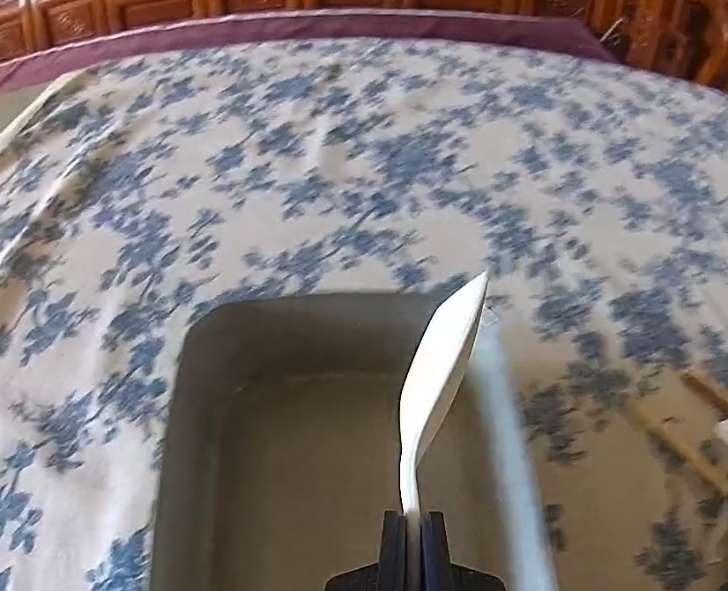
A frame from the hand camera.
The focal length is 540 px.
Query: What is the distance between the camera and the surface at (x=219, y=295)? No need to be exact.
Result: ~29 cm
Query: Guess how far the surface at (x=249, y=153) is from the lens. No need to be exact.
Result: ~40 cm
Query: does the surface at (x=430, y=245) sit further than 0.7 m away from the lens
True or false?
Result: false
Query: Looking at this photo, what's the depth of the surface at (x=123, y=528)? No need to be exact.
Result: ~20 cm
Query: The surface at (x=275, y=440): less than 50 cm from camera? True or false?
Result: true
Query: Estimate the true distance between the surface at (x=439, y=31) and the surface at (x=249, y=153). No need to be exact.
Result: ~75 cm
